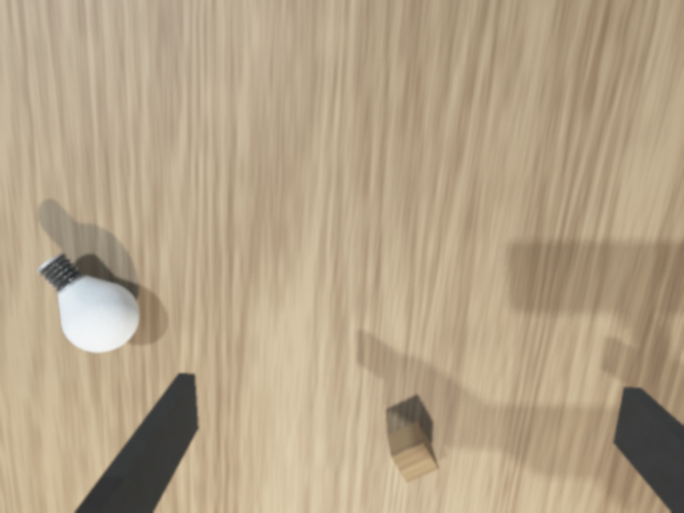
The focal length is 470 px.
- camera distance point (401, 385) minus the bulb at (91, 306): 0.043 m.
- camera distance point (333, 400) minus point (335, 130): 0.036 m.
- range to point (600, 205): 0.218 m.
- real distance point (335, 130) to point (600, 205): 0.126 m.
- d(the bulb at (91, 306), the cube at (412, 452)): 0.162 m.
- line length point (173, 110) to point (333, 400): 0.159 m.
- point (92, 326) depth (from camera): 0.198 m.
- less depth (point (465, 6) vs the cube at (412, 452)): Point (465, 6).
